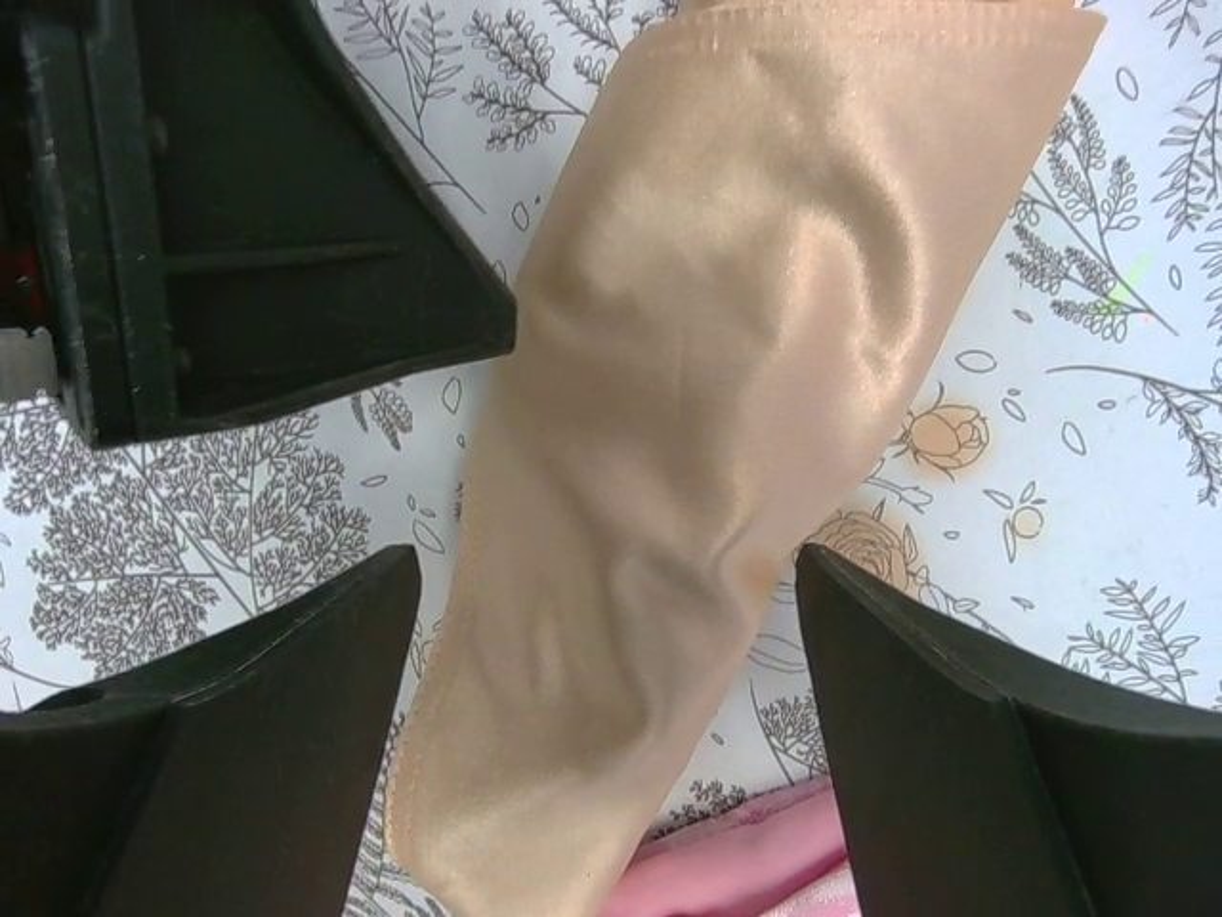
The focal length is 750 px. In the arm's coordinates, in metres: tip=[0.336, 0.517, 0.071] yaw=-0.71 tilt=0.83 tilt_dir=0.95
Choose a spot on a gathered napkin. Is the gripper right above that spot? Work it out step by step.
Gathered napkin: at (795, 172)
Where the gripper would land: (610, 553)
Error right in the picture ≈ 0.036 m
Error up in the picture ≈ 0.076 m
Picture right, in the arm's axes = (cos(yaw), sin(yaw)) = (cos(-0.71), sin(-0.71)) = (0.758, -0.652)
Picture up, in the arm's axes = (-sin(yaw), cos(yaw)) = (0.652, 0.758)
Move = error right × picture right + error up × picture up = 0.036 × (0.758, -0.652) + 0.076 × (0.652, 0.758) = (0.077, 0.034) m
Goal = tip + move = (0.336, 0.517) + (0.077, 0.034) = (0.413, 0.551) m
Length of the move = √(0.077² + 0.034²) = 0.084 m
Lined up (within 0.02 m)? 0.084 ≥ 0.02, so no
